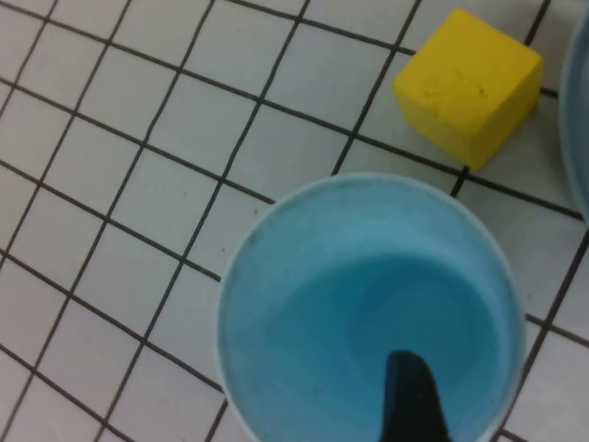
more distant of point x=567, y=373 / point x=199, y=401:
point x=199, y=401
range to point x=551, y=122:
8.8 inches
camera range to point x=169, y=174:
10.9 inches
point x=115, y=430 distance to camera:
10.2 inches
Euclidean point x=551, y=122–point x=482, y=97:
1.6 inches
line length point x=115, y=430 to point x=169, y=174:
4.6 inches
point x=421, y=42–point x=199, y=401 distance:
6.9 inches
